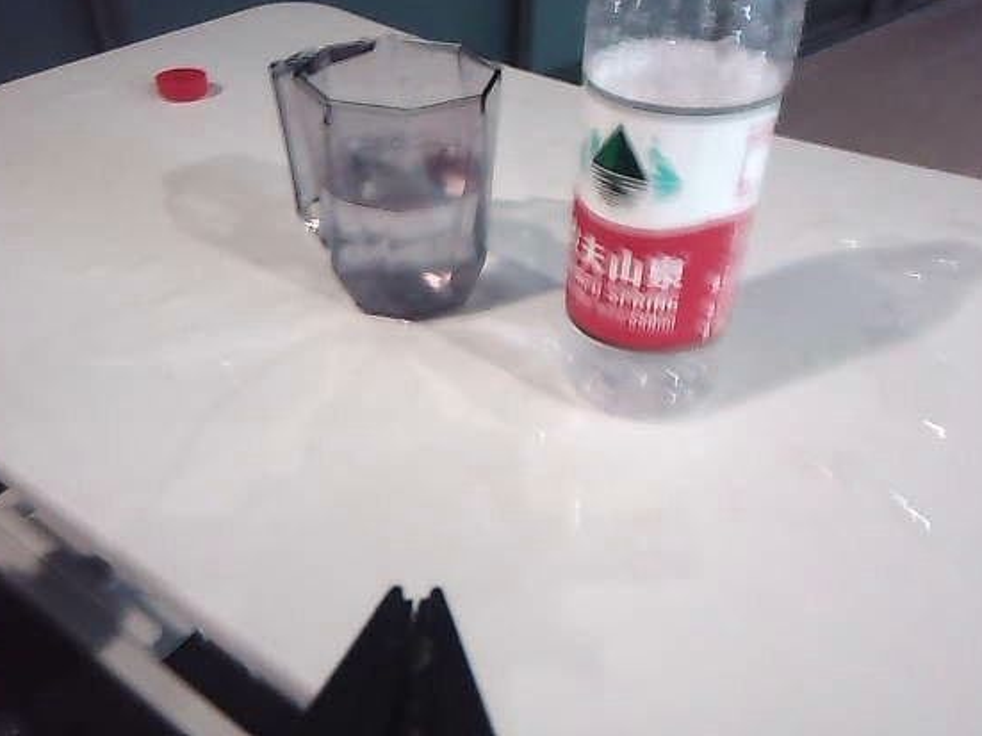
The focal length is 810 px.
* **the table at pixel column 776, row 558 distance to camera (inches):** 10
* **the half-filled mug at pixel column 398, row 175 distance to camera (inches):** 12
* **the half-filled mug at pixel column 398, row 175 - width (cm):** 9
